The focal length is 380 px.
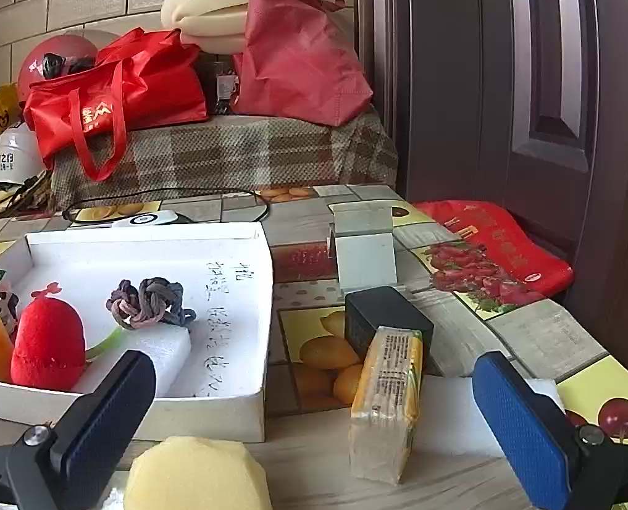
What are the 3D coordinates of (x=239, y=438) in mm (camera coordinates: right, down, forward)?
(-40, 100, 189)

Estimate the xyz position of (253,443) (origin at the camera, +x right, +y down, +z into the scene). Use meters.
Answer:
(-0.034, 0.105, 0.193)

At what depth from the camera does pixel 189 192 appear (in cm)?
72.5

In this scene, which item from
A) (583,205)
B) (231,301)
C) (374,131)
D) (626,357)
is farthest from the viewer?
(374,131)

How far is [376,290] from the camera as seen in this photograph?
0.282m

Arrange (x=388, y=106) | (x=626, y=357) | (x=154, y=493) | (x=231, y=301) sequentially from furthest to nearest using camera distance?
(x=388, y=106)
(x=626, y=357)
(x=231, y=301)
(x=154, y=493)

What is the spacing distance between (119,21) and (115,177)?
0.539 m

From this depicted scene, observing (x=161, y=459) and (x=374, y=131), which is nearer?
(x=161, y=459)

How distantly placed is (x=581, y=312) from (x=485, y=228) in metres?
0.247

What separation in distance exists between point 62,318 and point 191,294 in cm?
14.6

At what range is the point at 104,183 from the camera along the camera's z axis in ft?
2.256

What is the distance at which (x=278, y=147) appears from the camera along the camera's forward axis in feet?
2.312

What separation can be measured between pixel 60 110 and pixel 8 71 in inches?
21.01

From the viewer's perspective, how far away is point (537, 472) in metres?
0.065

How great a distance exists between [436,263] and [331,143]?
15.40 inches

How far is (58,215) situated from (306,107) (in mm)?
493

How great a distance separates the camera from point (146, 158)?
690 mm

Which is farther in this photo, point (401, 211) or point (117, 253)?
point (401, 211)

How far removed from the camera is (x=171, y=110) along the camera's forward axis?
2.244 ft

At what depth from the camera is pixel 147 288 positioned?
245 mm

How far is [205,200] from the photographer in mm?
609

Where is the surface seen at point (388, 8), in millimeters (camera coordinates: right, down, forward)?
(166, -547, 711)

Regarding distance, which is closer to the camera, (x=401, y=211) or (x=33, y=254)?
(x=33, y=254)
